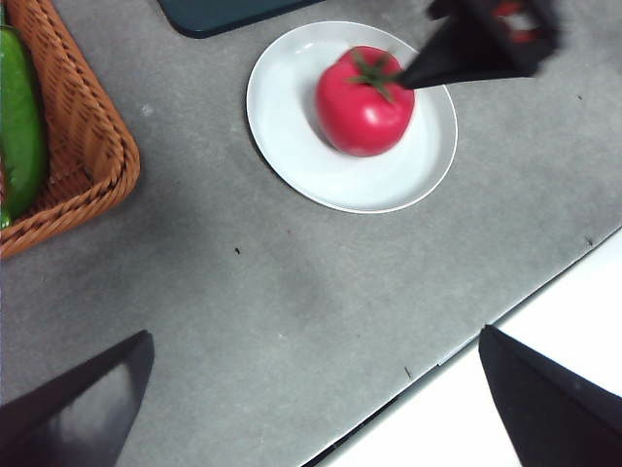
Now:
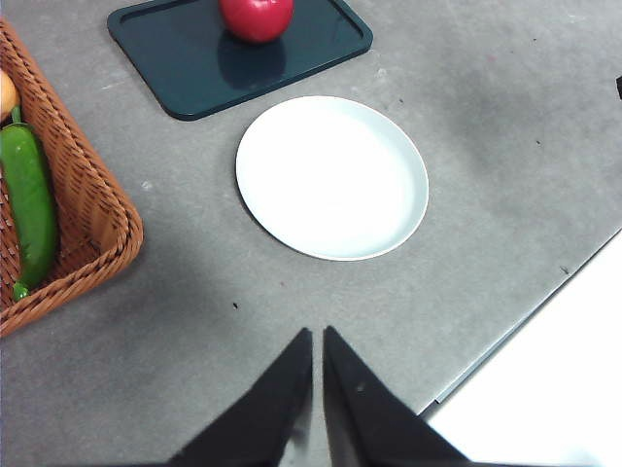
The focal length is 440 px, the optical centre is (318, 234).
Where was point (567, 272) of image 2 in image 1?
[591, 243]
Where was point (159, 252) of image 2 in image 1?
[158, 186]
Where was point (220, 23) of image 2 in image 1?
out of view
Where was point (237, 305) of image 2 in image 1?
[239, 250]
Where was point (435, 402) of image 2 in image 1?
[437, 366]
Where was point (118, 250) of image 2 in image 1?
[111, 182]
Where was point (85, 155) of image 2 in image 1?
[77, 69]
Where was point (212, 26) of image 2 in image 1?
out of view
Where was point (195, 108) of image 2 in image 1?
[205, 23]
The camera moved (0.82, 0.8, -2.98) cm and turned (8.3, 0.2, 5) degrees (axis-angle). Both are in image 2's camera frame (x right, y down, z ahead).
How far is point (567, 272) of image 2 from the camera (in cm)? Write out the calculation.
In image 1: (591, 243)
Lens distortion: small
Without the rotation = (591, 243) rotated by (-8.3, -0.2, -5) degrees = (594, 283)
Parallax in x = 594 - 567 = 27 px
Pixels from centre = 594 - 318 = 276 px
Depth = (focal length × move right - pixels from centre × move ahead) / parallax = (440 × 0.82 - 276 × (-2.98)) / 27 = (360.8 - (-822.48)) / 27 = 1183.28 / 27 = 43.8 cm
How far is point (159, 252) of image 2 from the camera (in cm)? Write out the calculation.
In image 1: (158, 186)
Lens distortion: small
Without the rotation = (158, 186) rotated by (-8.3, -0.2, -5) degrees = (156, 264)
Parallax in y = 264 - 252 = 12 px
Pixels from centre = 264 - 234 = 30 px
Depth = (focal length × move down - pixels from centre × move ahead) / parallax = (440 × 0.8 - 30 × (-2.98)) / 12 = (352 - (-89.4)) / 12 = 441.4 / 12 = 36.8 cm
